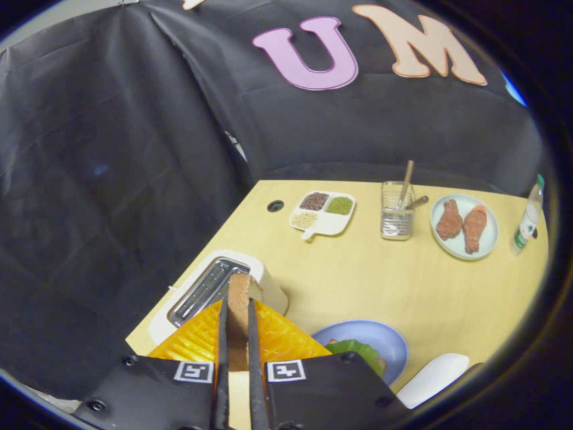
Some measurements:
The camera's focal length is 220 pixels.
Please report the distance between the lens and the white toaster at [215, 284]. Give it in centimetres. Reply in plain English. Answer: Looks like 30.8 cm.
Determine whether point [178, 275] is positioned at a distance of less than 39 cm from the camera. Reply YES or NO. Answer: NO.
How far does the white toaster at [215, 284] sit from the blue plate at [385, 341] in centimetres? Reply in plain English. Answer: I'd say 31.0 cm.
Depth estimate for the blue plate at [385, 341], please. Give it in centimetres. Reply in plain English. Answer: 28.3 cm, roughly.
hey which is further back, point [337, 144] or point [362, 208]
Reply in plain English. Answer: It's point [337, 144].
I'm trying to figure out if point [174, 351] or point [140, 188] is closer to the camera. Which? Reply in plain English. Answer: Point [174, 351] is closer.
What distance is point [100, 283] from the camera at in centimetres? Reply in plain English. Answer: The depth is 47.6 cm.
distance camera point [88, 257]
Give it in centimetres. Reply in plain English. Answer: Maybe 45.1 cm.
